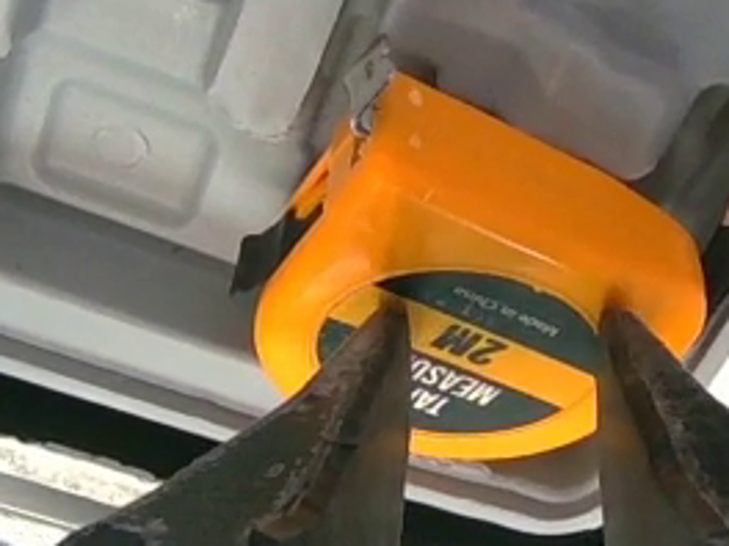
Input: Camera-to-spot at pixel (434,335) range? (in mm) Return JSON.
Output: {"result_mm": 154}
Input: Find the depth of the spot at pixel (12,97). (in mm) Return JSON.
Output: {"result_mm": 167}
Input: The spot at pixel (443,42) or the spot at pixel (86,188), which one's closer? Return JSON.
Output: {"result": "spot at pixel (443,42)"}
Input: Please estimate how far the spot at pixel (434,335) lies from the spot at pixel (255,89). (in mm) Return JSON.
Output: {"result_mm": 42}
